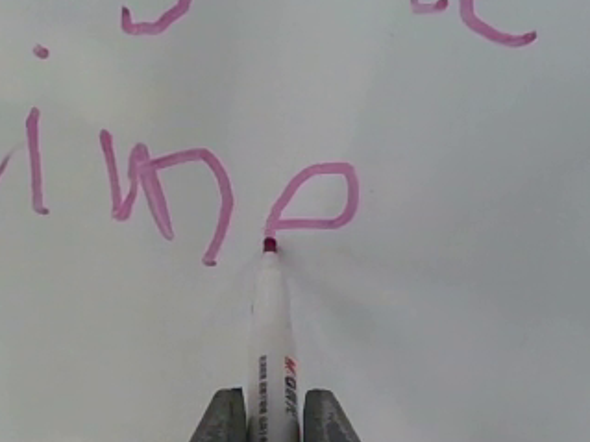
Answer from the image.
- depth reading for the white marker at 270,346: 0.156 meters
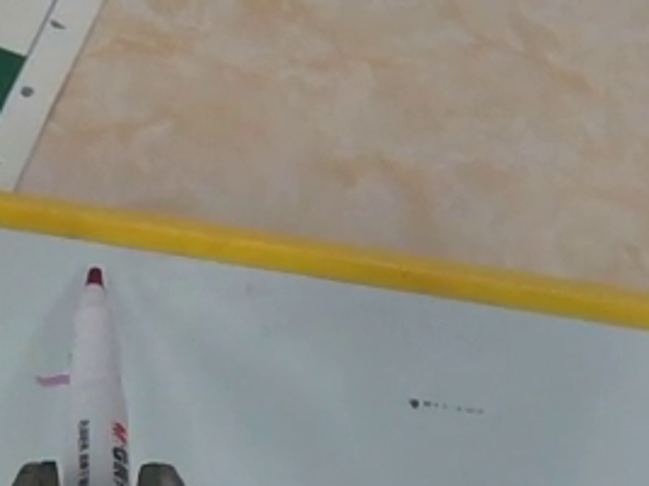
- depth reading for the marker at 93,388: 0.154 meters
